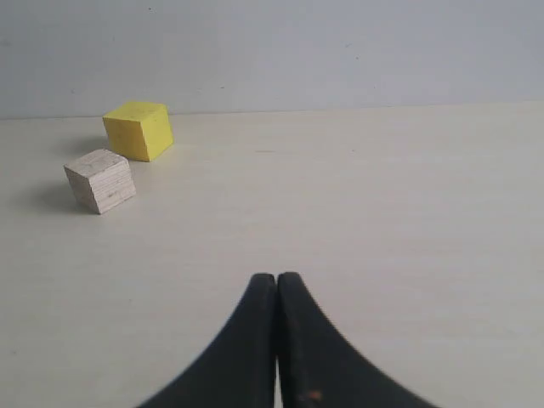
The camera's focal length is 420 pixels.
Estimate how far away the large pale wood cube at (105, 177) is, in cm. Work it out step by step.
Actual size ≈ 7.0 cm
Edges: (74, 194), (129, 166)
Apparent size = √((129 − 74)² + (194 − 166)²) = 62 px
Distance from the camera = focal length × actual size / apparent size = 420 × 7.0 / 62 = 47.4 cm
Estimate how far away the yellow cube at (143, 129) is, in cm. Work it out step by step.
Actual size ≈ 8.1 cm
Edges: (109, 137), (169, 124)
Apparent size = √((169 − 109)² + (137 − 124)²) = 61 px
Distance from the camera = focal length × actual size / apparent size = 420 × 8.1 / 61 = 55.8 cm
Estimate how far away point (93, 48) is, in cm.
65.4
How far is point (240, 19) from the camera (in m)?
0.615
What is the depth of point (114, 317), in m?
0.350
